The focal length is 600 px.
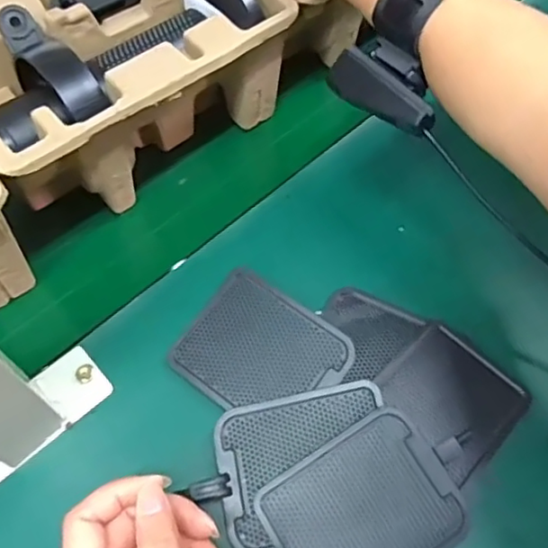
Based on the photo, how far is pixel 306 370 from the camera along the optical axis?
377mm

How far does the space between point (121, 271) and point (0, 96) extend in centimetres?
15.2

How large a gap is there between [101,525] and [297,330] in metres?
0.156

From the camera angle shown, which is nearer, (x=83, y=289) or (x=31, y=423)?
(x=31, y=423)

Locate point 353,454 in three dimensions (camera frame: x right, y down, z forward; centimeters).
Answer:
(4.5, 10.2, 34.3)

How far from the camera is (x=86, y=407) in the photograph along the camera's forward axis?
0.372m

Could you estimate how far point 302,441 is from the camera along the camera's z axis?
35.2cm

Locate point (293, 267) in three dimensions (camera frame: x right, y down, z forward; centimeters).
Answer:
(1.6, -0.6, 45.8)

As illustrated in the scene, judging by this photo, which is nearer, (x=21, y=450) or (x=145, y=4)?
(x=21, y=450)

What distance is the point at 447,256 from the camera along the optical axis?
436 mm

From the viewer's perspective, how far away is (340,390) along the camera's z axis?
1.166 ft

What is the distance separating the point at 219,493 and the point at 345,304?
0.143 m

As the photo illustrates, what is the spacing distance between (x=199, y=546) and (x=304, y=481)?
65mm

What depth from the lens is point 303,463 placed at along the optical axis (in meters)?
0.344

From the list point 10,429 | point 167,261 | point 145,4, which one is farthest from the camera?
point 167,261

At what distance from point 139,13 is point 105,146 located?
13.2 centimetres

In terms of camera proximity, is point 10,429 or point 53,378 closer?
point 10,429

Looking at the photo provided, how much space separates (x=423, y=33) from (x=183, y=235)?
25.4cm

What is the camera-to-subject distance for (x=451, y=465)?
0.337 metres

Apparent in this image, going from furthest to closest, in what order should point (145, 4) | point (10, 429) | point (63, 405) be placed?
1. point (145, 4)
2. point (63, 405)
3. point (10, 429)

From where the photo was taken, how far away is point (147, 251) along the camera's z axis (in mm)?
483

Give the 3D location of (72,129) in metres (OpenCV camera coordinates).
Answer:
(-0.116, -0.084, 0.344)

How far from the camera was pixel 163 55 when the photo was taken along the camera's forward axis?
37.6 cm
